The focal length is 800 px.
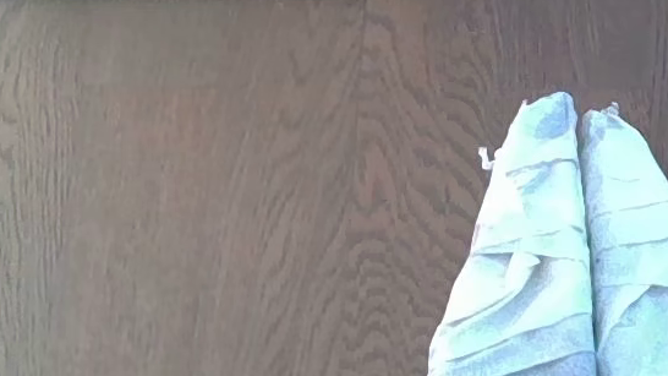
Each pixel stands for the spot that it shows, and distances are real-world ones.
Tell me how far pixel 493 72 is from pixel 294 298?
26.7 cm

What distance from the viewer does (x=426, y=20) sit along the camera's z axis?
0.734 m

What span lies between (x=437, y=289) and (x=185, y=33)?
0.340 metres

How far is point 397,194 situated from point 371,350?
13.7 centimetres

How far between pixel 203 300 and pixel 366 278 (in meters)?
0.145

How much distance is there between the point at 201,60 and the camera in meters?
0.778

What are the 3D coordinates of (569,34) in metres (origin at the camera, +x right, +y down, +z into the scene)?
(0.216, -0.141, 0.700)

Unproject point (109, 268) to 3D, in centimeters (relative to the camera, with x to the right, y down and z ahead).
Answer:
(-19.2, 7.1, 76.3)

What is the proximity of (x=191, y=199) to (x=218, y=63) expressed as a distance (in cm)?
12.9

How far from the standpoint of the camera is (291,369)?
0.706 meters

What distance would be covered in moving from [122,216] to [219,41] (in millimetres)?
182

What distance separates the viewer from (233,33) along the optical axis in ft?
2.544

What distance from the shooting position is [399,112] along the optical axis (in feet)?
2.377

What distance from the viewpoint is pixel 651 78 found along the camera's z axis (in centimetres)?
67.4

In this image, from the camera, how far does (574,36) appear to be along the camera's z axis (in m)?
0.698

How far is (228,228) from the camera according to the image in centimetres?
74.3

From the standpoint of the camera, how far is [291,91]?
75.2 centimetres

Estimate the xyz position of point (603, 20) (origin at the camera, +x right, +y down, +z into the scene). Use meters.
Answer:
(0.247, -0.155, 0.694)
